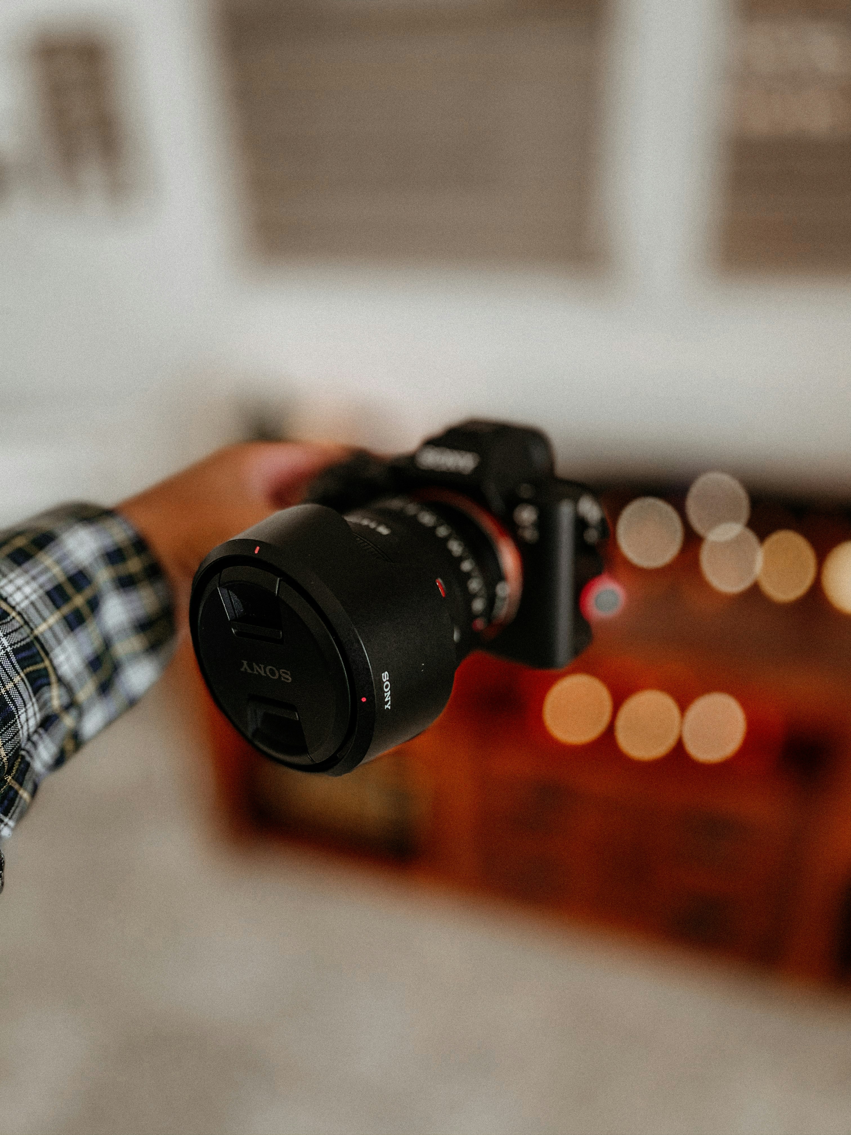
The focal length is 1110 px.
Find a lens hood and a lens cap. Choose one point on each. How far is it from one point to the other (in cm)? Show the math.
Lens hood: at (321, 640), depth ≈ 39.9 cm
Lens cap: at (275, 666), depth ≈ 41.1 cm
Offset across the image ≈ 2.1 cm
Depth offset = 41.1 − 39.9 = 1.2 cm
Total distance = √(offset across the image² + depth offset²) = √(2.1² + 1.2²) = 2.4 cm
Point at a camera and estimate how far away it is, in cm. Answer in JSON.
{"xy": [394, 591], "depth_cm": 41.6}
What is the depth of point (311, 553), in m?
0.404
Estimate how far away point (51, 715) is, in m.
0.486
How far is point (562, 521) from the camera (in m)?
0.503
